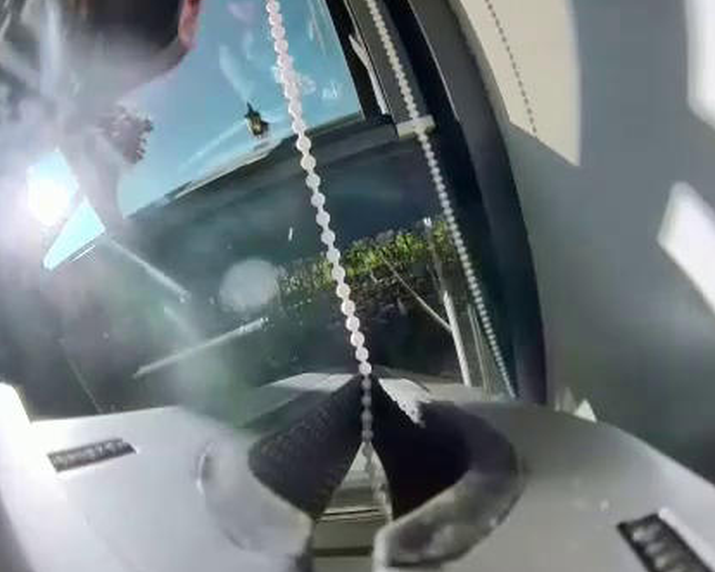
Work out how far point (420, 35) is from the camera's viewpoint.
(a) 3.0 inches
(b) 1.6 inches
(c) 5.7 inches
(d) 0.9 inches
(c)
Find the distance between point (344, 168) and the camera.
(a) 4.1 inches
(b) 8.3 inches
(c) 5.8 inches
(b)
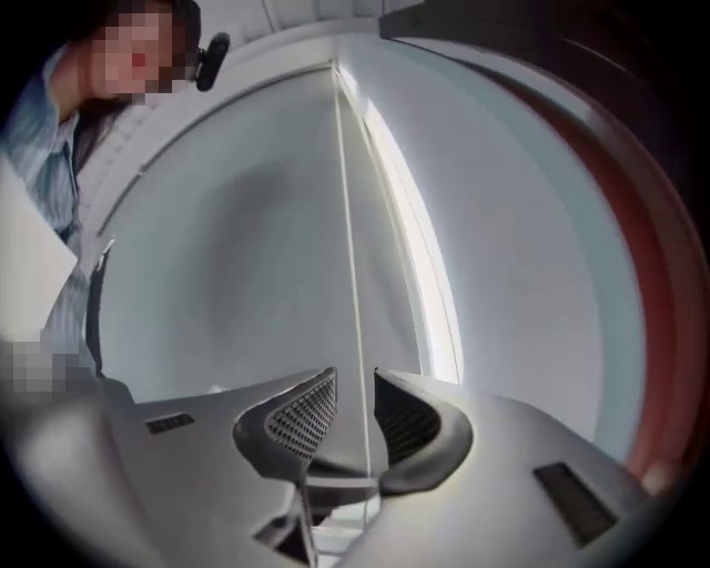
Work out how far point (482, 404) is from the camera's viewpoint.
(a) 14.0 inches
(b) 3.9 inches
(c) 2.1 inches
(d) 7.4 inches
(c)
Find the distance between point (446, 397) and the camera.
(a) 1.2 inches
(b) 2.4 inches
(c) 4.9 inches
(b)
